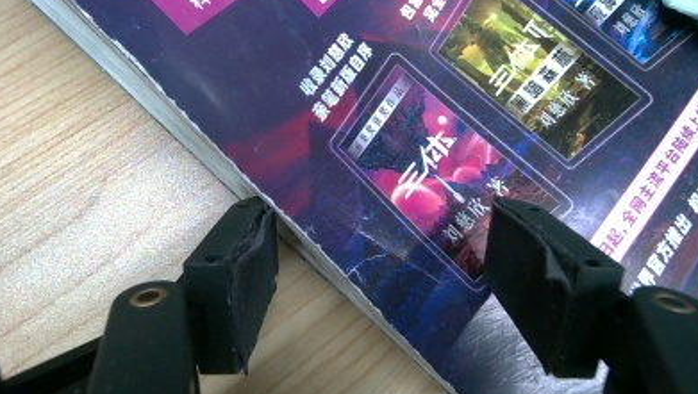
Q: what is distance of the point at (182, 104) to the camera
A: 10.6 centimeters.
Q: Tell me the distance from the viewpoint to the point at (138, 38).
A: 9.6 centimeters.
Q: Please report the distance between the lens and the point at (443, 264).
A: 9.5 centimeters.
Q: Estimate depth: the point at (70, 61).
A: 11.2 centimeters.
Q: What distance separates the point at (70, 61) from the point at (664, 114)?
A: 17.5 centimeters.
